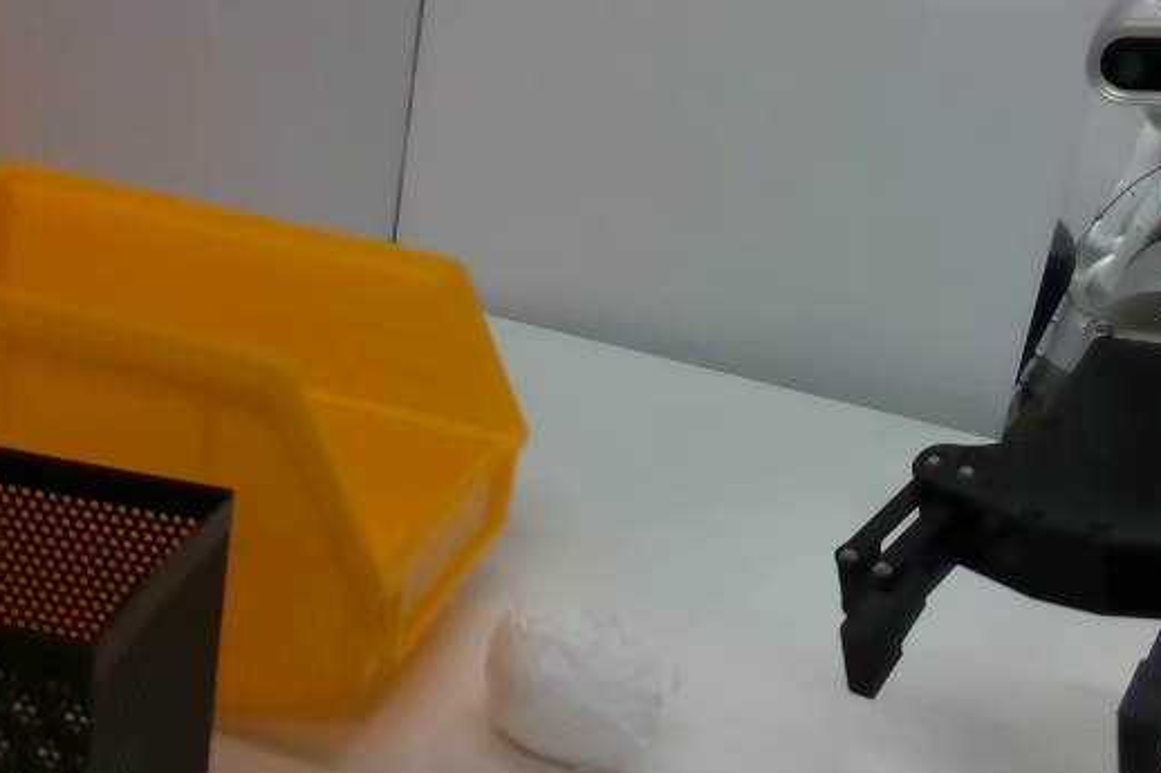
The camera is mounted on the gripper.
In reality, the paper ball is 5.7 centimetres wide.
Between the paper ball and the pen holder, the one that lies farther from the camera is the paper ball.
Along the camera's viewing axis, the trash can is 38.5 centimetres out.
